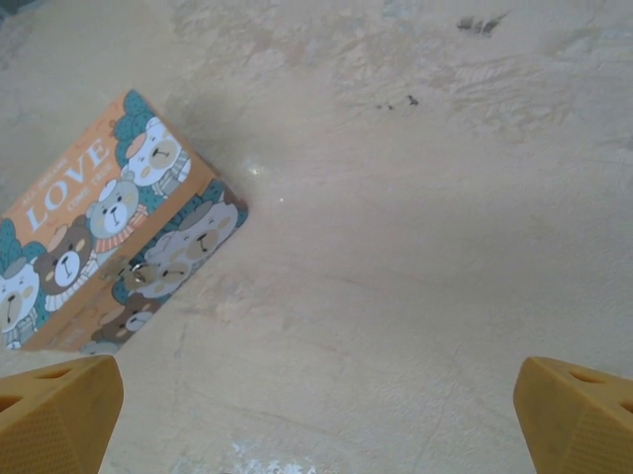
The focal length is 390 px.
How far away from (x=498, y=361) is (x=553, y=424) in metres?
0.132

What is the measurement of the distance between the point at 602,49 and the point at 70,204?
37.4cm

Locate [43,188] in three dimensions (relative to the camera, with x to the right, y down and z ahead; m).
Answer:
(-0.218, -0.038, 0.303)

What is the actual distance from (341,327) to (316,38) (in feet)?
0.850

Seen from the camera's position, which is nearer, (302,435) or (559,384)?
(559,384)

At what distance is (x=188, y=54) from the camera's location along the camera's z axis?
41.9 centimetres

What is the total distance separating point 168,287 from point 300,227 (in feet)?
0.372

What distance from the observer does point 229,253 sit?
298 millimetres

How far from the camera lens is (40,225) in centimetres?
28.6

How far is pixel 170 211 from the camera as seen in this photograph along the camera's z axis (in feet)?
0.817

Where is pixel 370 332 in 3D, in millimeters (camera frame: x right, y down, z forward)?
(32, 59, 235)

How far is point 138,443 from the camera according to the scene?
0.271 m

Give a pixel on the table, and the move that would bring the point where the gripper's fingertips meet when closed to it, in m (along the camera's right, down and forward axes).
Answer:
(415, 197), offset (0.063, -0.061, 0.161)

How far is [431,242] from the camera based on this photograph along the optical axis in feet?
0.787

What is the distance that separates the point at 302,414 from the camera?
0.234 meters

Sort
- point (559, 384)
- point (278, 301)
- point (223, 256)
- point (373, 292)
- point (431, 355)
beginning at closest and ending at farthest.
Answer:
point (559, 384)
point (431, 355)
point (373, 292)
point (278, 301)
point (223, 256)

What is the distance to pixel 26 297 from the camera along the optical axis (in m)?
0.261
